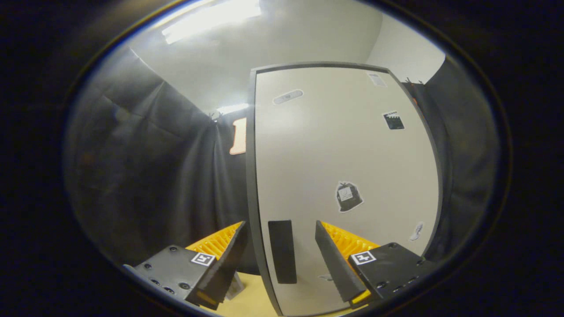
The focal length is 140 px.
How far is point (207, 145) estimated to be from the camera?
33.89 inches

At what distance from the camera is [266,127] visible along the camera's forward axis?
22.5 centimetres

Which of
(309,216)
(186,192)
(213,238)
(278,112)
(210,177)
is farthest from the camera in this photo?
(210,177)

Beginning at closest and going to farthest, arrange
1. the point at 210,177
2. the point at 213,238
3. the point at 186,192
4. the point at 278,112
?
1. the point at 213,238
2. the point at 278,112
3. the point at 186,192
4. the point at 210,177

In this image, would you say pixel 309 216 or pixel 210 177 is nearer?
pixel 309 216

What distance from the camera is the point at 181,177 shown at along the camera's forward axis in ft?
2.044

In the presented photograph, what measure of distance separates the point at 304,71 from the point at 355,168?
25.2 centimetres

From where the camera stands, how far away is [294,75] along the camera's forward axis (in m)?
0.247

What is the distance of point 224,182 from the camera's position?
77.7 centimetres

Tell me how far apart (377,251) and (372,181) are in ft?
0.464

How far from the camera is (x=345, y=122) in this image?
0.681 feet

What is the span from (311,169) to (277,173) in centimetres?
4.9

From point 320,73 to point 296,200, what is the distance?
0.935ft

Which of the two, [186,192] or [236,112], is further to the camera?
[236,112]

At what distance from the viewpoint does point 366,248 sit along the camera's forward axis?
0.249 feet

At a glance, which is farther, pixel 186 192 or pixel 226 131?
pixel 226 131

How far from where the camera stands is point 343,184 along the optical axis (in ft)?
0.615

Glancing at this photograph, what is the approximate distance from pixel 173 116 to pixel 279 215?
2.628 feet

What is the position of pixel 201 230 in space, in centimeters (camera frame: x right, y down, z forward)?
(-46.3, 41.8, 61.6)

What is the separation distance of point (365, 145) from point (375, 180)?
6.3 centimetres

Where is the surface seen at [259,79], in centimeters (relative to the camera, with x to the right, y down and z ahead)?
(-5.6, -20.8, 25.7)

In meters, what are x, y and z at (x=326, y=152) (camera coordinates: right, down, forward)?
(0.059, -0.019, 0.202)

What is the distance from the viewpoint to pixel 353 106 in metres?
0.212
